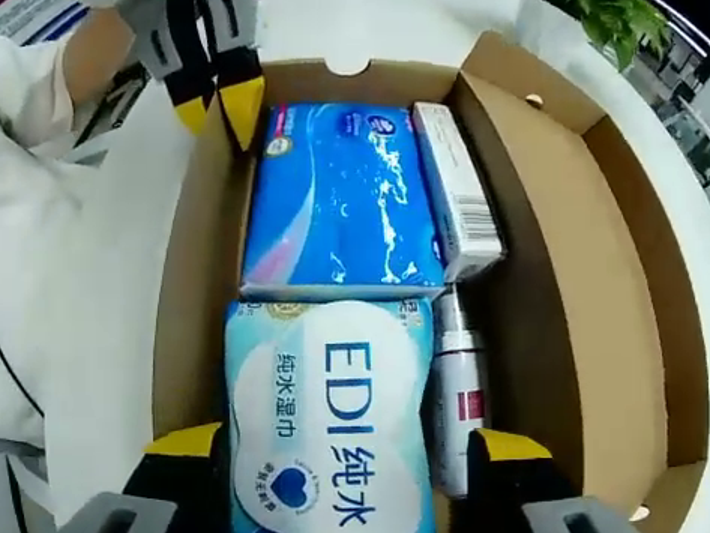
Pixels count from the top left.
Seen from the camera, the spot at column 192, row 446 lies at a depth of 8.0 cm.
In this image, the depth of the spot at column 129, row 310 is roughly 20.6 cm.
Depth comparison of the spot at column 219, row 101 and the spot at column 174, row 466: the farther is the spot at column 219, row 101.
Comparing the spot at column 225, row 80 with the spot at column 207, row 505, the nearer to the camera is the spot at column 207, row 505.
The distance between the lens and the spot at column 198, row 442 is 8.3 cm.
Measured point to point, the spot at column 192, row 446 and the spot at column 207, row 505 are 2.6 cm apart.
